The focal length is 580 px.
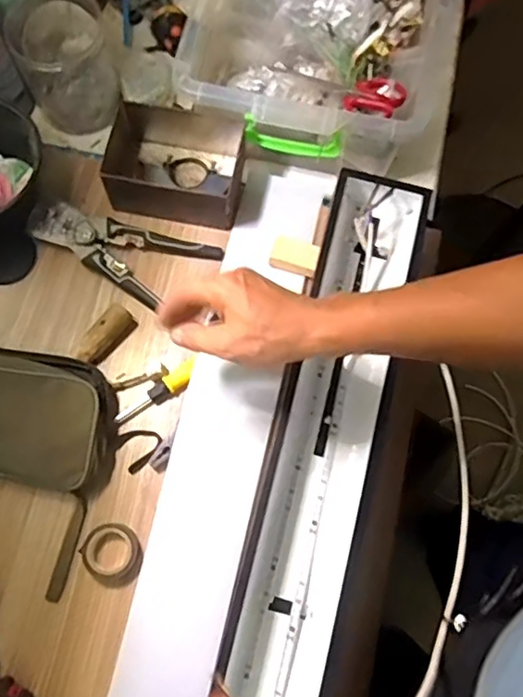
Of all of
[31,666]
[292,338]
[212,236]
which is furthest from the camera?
[212,236]

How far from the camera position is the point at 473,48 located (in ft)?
5.11

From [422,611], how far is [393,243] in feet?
2.68

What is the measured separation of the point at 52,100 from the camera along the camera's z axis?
2.429 ft

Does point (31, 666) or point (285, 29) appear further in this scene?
point (285, 29)

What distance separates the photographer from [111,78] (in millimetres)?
739

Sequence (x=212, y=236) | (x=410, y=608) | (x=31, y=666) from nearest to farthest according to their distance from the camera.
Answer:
(x=31, y=666) < (x=212, y=236) < (x=410, y=608)

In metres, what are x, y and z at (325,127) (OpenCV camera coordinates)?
(0.068, -0.236, 0.635)

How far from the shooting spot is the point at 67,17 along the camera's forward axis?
28.58 inches

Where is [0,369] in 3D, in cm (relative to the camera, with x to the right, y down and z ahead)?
(-25.6, 2.1, 55.6)

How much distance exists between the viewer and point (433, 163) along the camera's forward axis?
29.00 inches

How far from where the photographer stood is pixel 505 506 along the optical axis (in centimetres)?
128.1

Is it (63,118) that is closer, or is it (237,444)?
(237,444)

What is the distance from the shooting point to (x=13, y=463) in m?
0.55

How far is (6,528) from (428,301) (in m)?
0.47

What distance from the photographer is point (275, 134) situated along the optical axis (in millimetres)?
673

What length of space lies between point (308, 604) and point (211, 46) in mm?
677

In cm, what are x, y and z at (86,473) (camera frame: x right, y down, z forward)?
(-17.6, 12.6, 56.5)

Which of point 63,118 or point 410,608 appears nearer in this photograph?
point 63,118

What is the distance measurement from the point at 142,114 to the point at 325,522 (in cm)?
49.9

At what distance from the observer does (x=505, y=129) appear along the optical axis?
1729 mm

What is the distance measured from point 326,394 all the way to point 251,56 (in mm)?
460

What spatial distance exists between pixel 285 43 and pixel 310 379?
1.424ft
